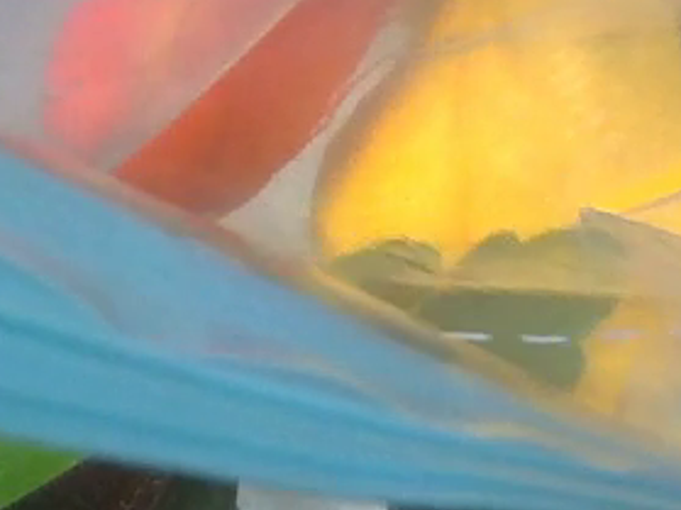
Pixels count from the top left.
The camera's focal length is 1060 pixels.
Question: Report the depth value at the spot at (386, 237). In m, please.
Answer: It's about 0.174 metres away.

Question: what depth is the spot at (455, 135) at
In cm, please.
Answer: 18.2 centimetres or so.

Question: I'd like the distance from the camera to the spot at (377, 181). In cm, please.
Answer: Close to 17.8 centimetres.

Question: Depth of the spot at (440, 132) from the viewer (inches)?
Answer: Approximately 7.2 inches.

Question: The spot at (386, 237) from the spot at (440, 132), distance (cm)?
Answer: Somewhere around 2.2 centimetres.

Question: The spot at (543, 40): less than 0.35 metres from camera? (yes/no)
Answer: yes

